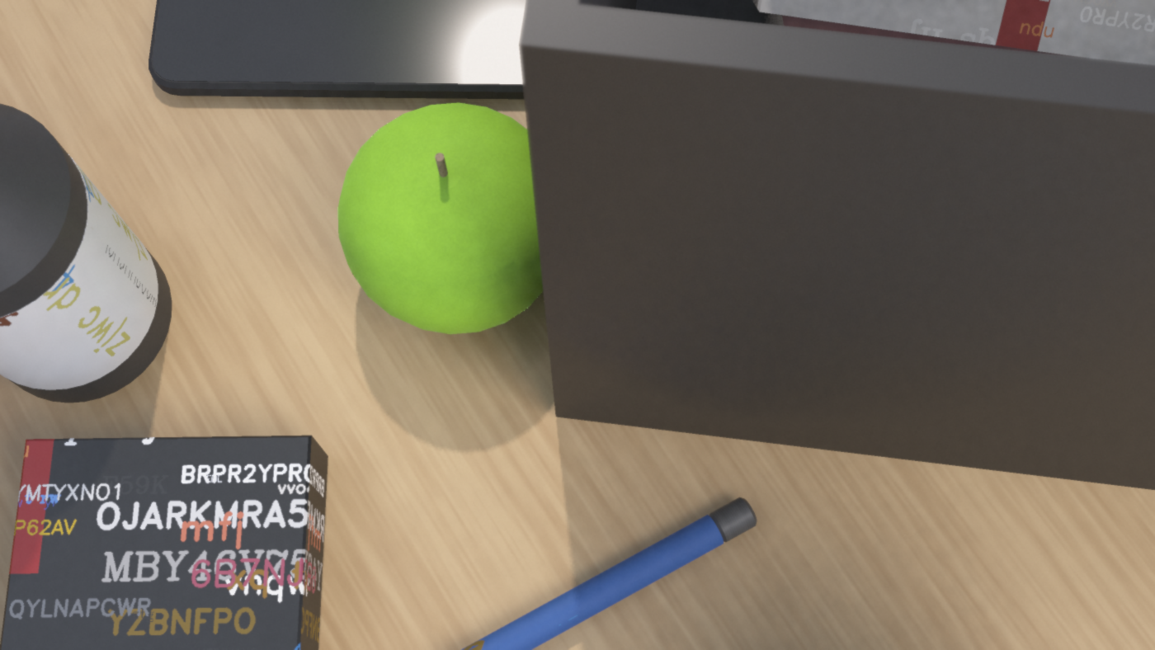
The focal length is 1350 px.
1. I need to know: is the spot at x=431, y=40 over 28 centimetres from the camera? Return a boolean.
true
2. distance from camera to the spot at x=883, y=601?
~39.7 centimetres
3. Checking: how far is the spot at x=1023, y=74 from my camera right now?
~20.5 centimetres
